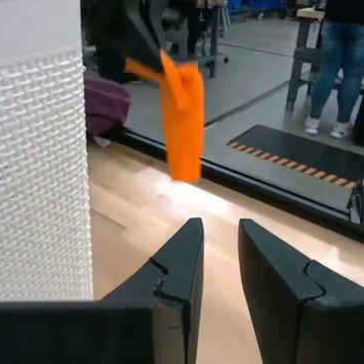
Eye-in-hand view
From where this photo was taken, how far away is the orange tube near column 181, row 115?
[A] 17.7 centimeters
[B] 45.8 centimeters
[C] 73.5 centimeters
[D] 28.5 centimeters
D
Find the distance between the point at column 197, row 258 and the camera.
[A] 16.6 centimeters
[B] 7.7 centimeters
B
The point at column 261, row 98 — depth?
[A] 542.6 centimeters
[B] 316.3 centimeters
B
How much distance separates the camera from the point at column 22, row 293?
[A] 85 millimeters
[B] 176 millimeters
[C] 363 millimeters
B
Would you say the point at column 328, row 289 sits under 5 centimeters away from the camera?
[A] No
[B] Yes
A
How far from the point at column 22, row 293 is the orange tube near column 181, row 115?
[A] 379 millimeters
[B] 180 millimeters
B
